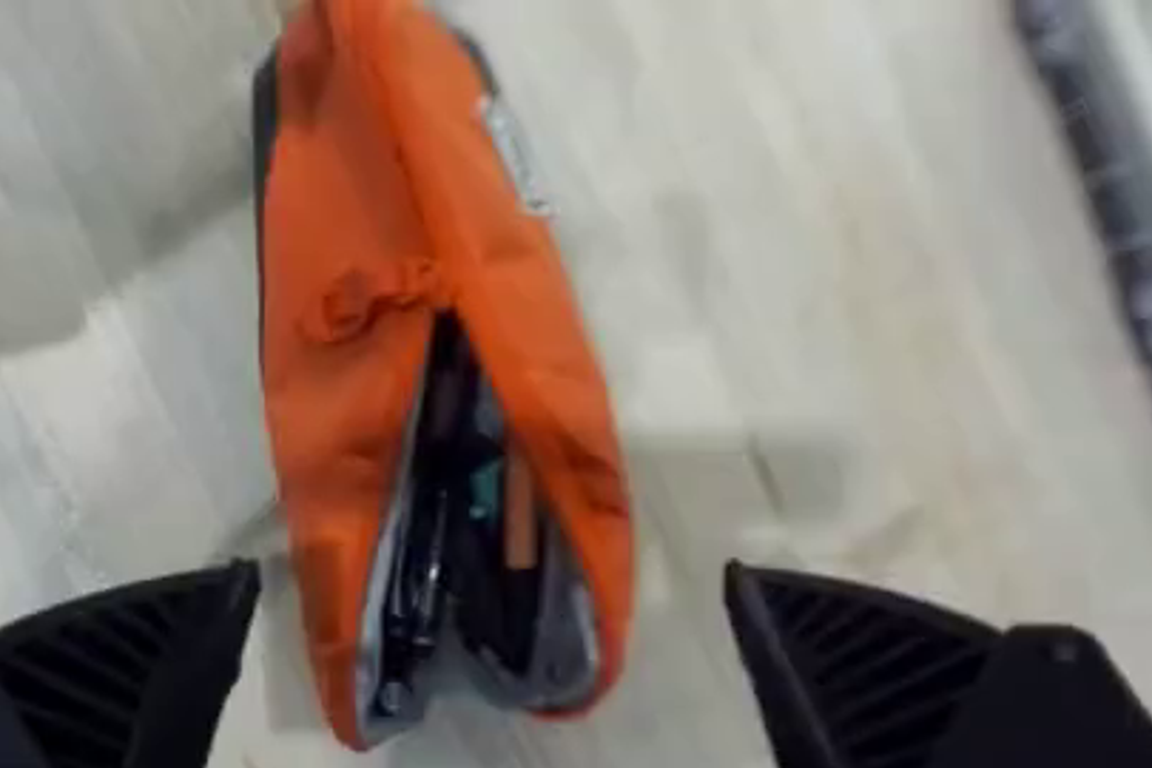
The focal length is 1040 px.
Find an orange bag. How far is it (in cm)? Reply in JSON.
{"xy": [408, 254], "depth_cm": 28.5}
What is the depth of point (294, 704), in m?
0.377
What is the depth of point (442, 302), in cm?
27.7
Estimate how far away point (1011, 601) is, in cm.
37.9
